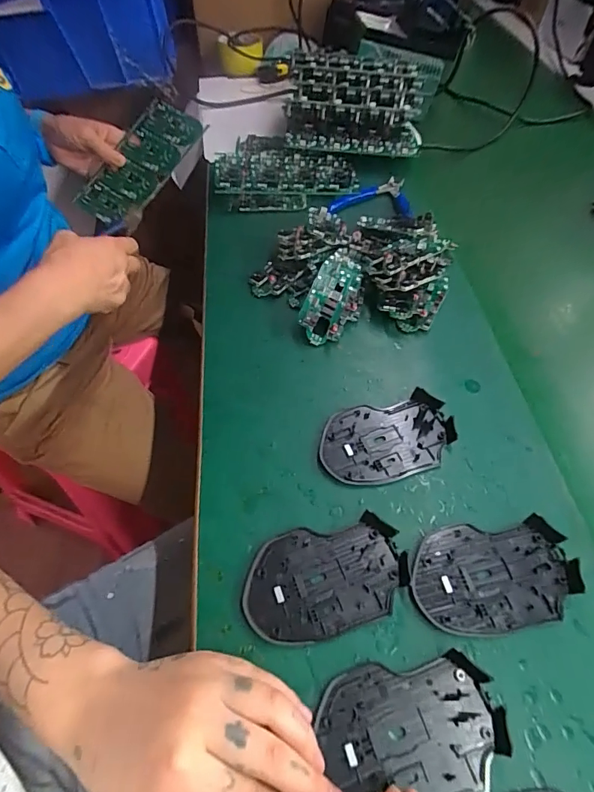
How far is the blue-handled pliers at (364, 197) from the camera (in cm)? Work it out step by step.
Edges: (327, 207), (411, 211)
Actual span across the view ≈ 11.2 cm
Apparent span = √((411 - 327)² + (211 - 207)²) = 84 px
Focal length ≈ 430 px
Depth = focal length × actual span / apparent span = 430 × 11.2 / 84 = 57.3 cm
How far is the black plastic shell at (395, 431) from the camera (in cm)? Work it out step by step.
Edges: (319, 463), (454, 421)
Actual span across the view ≈ 12.1 cm
Apparent span = √((454 - 319)² + (463 - 421)²) = 141 px
Depth = focal length × actual span / apparent span = 430 × 12.1 / 141 = 36.9 cm
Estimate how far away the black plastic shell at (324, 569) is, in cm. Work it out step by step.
Edges: (243, 614), (407, 558)
Actual span across the view ≈ 12.3 cm
Apparent span = √((407 - 243)² + (614 - 558)²) = 173 px
Depth = focal length × actual span / apparent span = 430 × 12.3 / 173 = 30.6 cm
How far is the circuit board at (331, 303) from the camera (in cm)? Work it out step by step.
Edges: (353, 259), (313, 346)
Actual span across the view ≈ 9.9 cm
Apparent span = √((353 - 313)² + (346 - 259)²) = 96 px
Depth = focal length × actual span / apparent span = 430 × 9.9 / 96 = 44.3 cm
